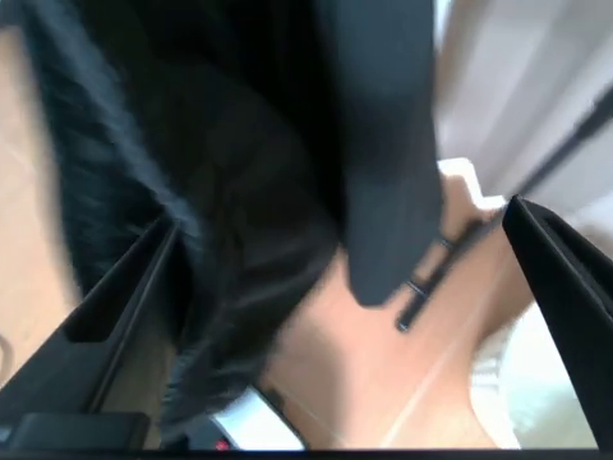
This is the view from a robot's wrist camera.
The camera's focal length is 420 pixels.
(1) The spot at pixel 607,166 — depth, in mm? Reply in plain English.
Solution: The camera sees the spot at pixel 607,166 at a depth of 863 mm.
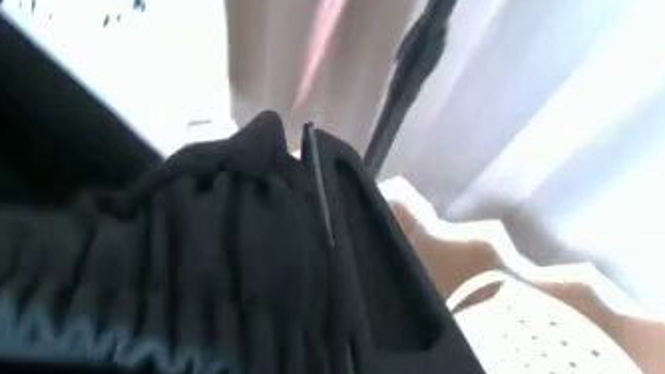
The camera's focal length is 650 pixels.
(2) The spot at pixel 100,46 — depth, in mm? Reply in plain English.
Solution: The camera sees the spot at pixel 100,46 at a depth of 767 mm.
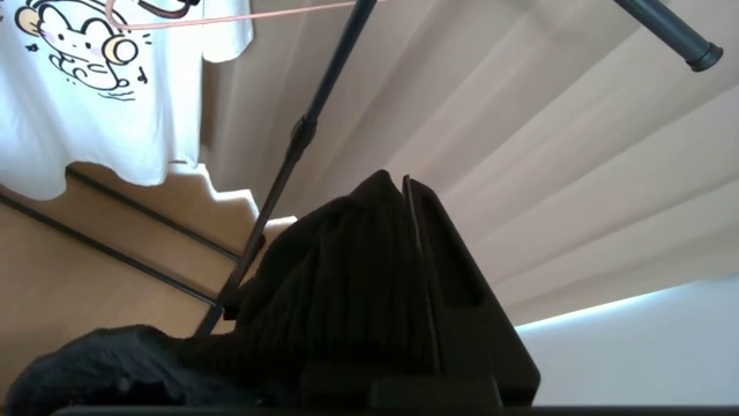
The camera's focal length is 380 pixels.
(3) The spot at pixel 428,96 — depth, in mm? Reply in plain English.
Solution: The camera sees the spot at pixel 428,96 at a depth of 787 mm.
